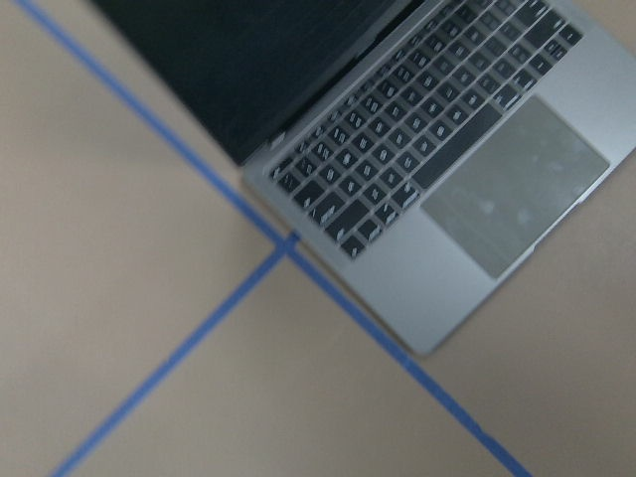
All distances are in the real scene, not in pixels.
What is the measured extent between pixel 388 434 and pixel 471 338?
101 mm

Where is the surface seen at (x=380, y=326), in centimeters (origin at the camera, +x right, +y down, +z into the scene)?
(5.0, 6.9, 37.2)

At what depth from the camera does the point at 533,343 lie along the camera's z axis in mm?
368

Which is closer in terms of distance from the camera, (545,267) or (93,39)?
(545,267)

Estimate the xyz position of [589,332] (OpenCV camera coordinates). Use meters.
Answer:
(0.217, 0.074, 0.368)

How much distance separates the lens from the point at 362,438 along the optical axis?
36.4 centimetres

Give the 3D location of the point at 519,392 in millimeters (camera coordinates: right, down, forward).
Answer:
(159, 120, 365)

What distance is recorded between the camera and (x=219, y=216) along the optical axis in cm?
38.6

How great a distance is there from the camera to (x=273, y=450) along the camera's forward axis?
36.5cm

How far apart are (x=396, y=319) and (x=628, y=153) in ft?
0.774

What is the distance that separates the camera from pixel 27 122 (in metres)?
0.398

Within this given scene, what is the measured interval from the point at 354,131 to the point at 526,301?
7.74 inches

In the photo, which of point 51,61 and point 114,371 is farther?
point 51,61

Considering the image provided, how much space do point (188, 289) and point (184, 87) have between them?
6.64 inches

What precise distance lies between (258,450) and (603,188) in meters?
0.352

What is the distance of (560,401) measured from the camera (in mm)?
363

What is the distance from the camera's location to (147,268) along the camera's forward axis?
0.383 meters

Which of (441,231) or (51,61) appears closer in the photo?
(441,231)

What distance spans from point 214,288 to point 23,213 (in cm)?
17.6

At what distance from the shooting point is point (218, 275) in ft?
1.248

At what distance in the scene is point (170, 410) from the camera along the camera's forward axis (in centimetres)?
37.0
